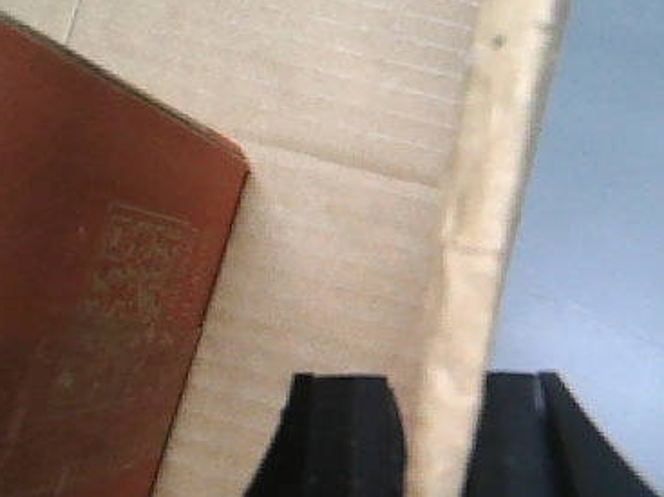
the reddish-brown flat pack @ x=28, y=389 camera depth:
0.217 m
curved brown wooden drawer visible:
NO
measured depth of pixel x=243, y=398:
0.274 m
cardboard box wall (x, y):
x=523, y=62
